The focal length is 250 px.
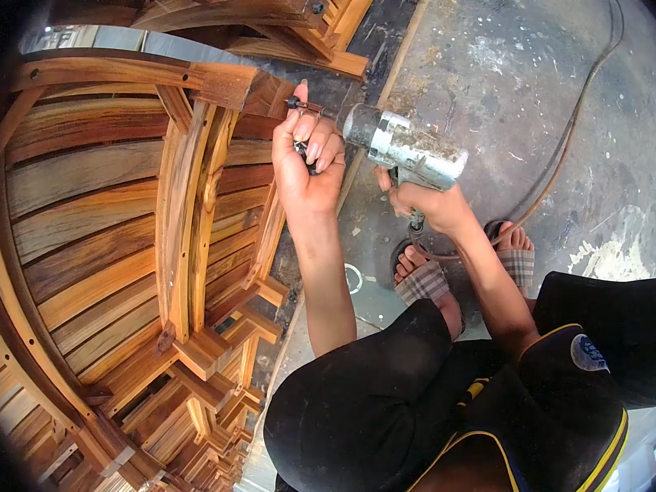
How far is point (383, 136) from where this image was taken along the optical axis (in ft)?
0.676

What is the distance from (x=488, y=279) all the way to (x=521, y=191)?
0.908ft

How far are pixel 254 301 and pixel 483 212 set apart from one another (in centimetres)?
69.6

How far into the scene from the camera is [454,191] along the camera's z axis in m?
0.241

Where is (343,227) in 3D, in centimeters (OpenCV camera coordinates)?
(3.5, -4.3, 57.9)

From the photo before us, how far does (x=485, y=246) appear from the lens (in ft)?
0.871

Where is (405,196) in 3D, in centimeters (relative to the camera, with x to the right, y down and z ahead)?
(8.0, -5.1, 24.7)

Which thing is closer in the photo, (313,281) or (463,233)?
(463,233)

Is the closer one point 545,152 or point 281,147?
point 281,147

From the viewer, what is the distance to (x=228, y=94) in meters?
0.195

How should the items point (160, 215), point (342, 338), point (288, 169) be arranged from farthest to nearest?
point (342, 338), point (160, 215), point (288, 169)

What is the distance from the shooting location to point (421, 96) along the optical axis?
42.1cm

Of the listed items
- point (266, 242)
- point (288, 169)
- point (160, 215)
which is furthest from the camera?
point (266, 242)

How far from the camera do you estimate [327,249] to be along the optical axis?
0.284m

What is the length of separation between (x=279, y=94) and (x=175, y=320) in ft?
1.282

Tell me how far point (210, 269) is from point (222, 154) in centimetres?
27.3

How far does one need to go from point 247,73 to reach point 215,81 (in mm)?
43

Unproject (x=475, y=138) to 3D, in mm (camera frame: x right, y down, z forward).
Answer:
(293, -218, 409)

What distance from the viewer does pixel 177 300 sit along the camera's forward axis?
1.144 feet

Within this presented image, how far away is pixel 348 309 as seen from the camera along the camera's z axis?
346 mm

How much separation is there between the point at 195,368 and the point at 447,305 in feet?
1.666

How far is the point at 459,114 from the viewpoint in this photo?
407 mm
